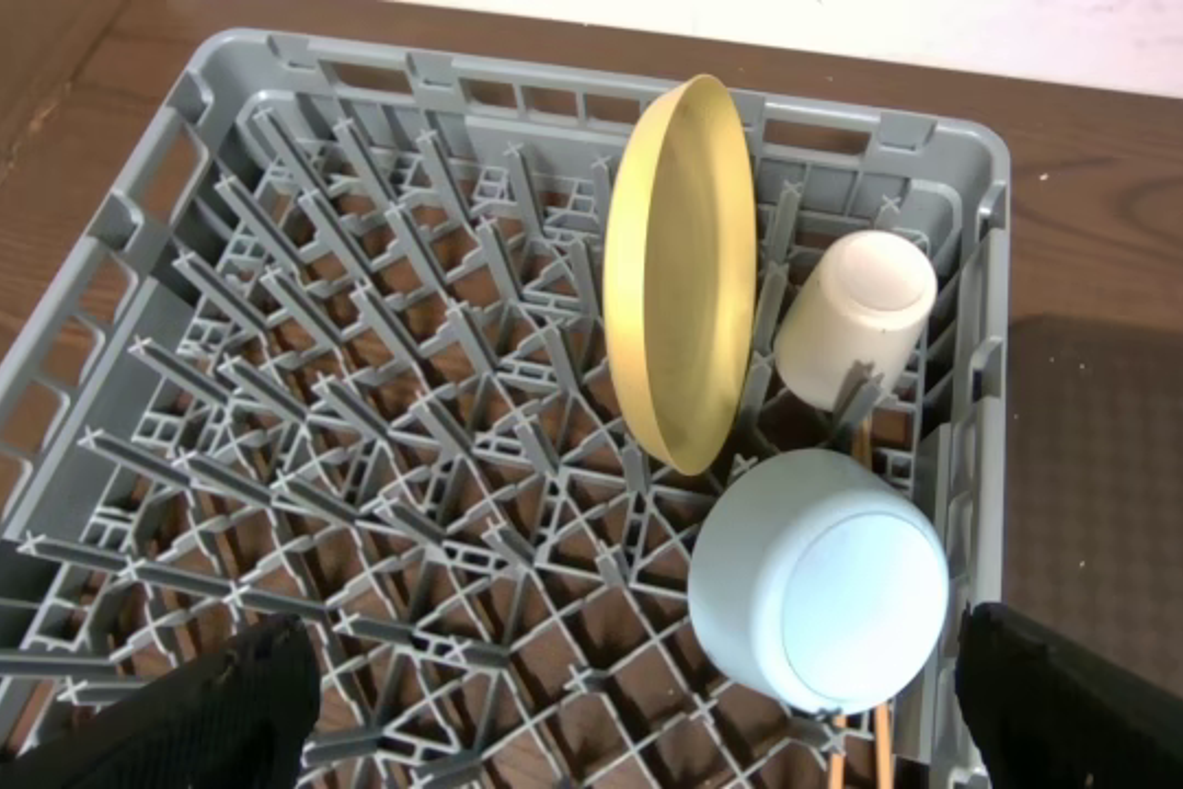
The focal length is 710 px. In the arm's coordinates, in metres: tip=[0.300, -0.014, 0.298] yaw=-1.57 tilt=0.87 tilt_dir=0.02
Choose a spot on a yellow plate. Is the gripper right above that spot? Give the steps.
Yellow plate: pixel (678, 259)
Spot straight below the gripper: (635, 694)
Error right in the picture ≈ 0.022 m
Error up in the picture ≈ 0.208 m
Picture right, in the arm's axes = (cos(yaw), sin(yaw)) = (cos(-1.57), sin(-1.57)) = (0.001, -1.000)
Picture up, in the arm's axes = (-sin(yaw), cos(yaw)) = (1.000, 0.001)
Move = error right × picture right + error up × picture up = 0.022 × (0.001, -1.000) + 0.208 × (1.000, 0.001) = (0.208, -0.022) m
Goal = tip + move = (0.300, -0.014) + (0.208, -0.022) = (0.508, -0.036) m
Length of the move = √(0.208² + (-0.022)²) = 0.209 m
Lined up (within 0.02 m)? 0.209 ≥ 0.02, so no
